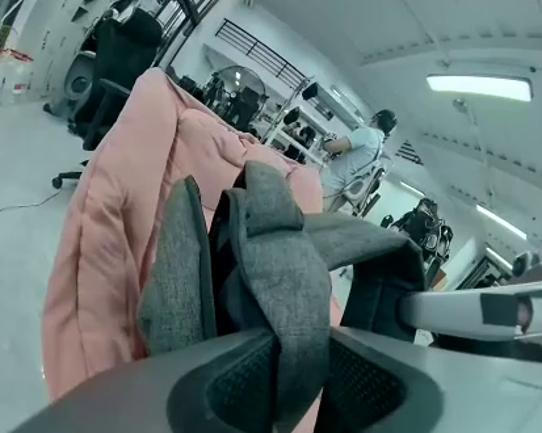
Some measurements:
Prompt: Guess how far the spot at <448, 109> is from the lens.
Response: From the viewpoint of this photo, the spot at <448, 109> is 2091 millimetres away.

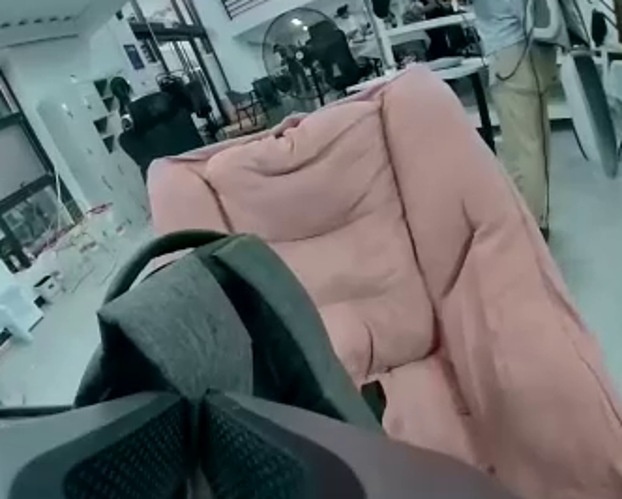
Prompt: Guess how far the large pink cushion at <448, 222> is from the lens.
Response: From the viewpoint of this photo, the large pink cushion at <448, 222> is 491 millimetres away.

